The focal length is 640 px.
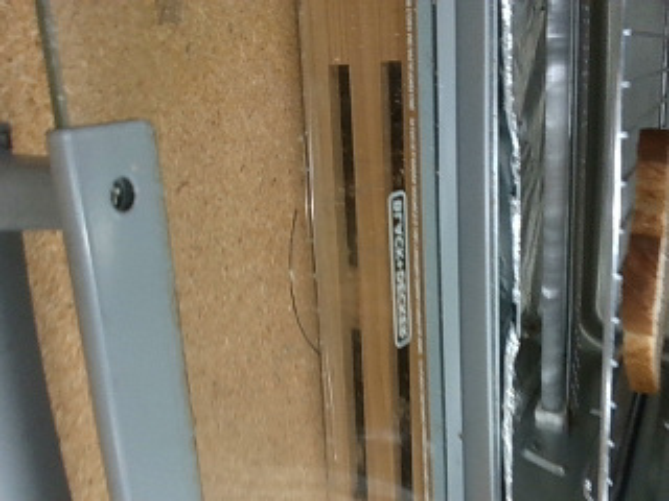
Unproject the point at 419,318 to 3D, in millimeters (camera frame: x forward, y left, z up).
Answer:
(269, -31, -30)

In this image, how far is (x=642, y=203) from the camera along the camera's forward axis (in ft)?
0.865

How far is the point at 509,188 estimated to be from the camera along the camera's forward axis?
0.268 m

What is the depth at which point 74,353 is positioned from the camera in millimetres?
192

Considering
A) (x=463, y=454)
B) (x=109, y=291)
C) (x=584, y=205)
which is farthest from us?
(x=584, y=205)

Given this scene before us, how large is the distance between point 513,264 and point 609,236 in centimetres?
4.2

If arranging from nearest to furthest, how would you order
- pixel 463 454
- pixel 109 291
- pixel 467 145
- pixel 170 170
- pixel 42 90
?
pixel 109 291 < pixel 42 90 < pixel 170 170 < pixel 467 145 < pixel 463 454

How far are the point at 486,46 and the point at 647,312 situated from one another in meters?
0.120

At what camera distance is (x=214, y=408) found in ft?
0.823

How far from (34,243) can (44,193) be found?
0.194 ft

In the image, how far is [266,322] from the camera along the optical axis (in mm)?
276

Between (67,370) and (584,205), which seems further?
(584,205)

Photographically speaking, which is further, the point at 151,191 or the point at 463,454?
the point at 463,454

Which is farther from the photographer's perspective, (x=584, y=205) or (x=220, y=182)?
(x=584, y=205)

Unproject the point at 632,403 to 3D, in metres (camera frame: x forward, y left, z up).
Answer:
(0.396, -0.177, -0.096)

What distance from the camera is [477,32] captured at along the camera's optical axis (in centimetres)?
24.8

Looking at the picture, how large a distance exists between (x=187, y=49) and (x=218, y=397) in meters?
0.131

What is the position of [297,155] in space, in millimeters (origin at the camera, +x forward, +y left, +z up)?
(286, 21, 41)

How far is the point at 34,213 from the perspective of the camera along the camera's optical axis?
0.129 metres

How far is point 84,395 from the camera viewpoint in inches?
7.75

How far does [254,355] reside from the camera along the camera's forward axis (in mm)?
270

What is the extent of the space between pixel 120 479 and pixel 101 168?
2.49 inches

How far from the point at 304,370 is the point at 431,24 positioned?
0.542 feet
